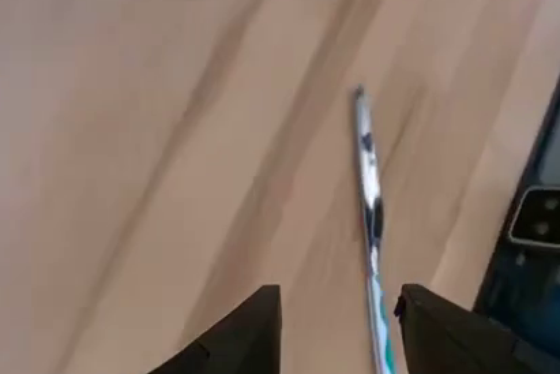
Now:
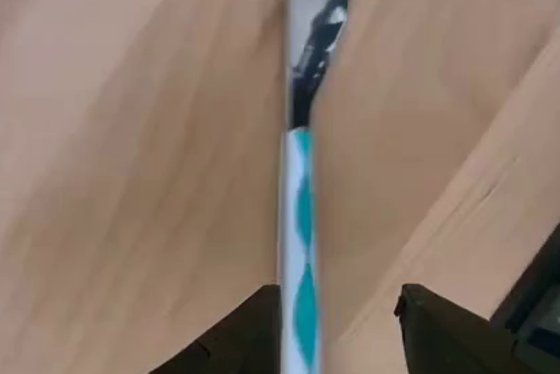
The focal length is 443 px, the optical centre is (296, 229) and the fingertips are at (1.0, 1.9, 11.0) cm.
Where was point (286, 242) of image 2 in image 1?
[376, 326]
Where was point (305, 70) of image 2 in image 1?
[373, 239]
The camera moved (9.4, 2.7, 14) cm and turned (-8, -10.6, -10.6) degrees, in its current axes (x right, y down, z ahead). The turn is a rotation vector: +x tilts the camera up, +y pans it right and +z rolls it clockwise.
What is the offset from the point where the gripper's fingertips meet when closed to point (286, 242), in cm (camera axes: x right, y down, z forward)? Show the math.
In image 1: (376, 326)
Lens distortion: small
Corrected for the turn = (376, 326) rotated by (8, 10.6, 10.6) degrees = (447, 287)
Disparity in x = 447 - 286 = 161 px
Pixels from centre = 447 - 296 = 151 px
Depth = (focal length * move right - pixels from centre * move ahead) / disparity = (443 * 9.4 - 151 * 14) / 161 = (4164.2 - 2114) / 161 = 2050.2 / 161 = 12.7 cm
Right of the camera = (x - centre x) * depth / focal length = (286 - 296) * 12.7 / 443 = -0.3 cm
Down from the camera = (y - centre y) * depth / focal length = (242 - 229) * 12.7 / 443 = 0.4 cm
Offset = (right, down, depth) - fingertips = (-0.3, 0.4, 12.7) - (1.0, 1.9, 11.0) = (-1.3, -1.5, 1.7) cm
Would closing now pinch that exact spot? no
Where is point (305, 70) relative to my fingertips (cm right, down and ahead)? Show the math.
In image 1: (373, 239)
Lens distortion: small
Corrected for the turn = (373, 239) rotated by (8, 10.6, 10.6) degrees = (464, 199)
Disparity in x = 464 - 305 = 159 px
Pixels from centre = 464 - 296 = 168 px
Depth = (focal length * move right - pixels from centre * move ahead) / disparity = (443 * 9.4 - 168 * 14) / 159 = (4164.2 - 2352) / 159 = 1812.2 / 159 = 11.4 cm
Right of the camera = (x - centre x) * depth / focal length = (305 - 296) * 11.4 / 443 = 0.2 cm
Down from the camera = (y - centre y) * depth / focal length = (70 - 229) * 11.4 / 443 = -4.1 cm
Offset = (right, down, depth) - fingertips = (0.2, -4.1, 11.4) - (1.0, 1.9, 11.0) = (-0.8, -6.0, 0.4) cm
Would closing now pinch that exact spot? no
